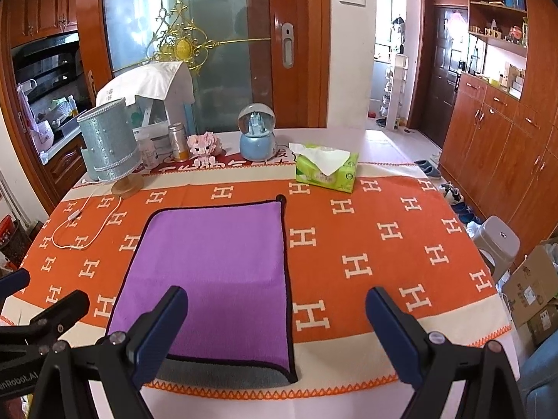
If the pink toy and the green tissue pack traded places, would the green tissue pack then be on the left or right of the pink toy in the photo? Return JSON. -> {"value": "left"}
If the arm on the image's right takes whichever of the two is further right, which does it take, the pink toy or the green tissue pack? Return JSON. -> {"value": "the green tissue pack"}
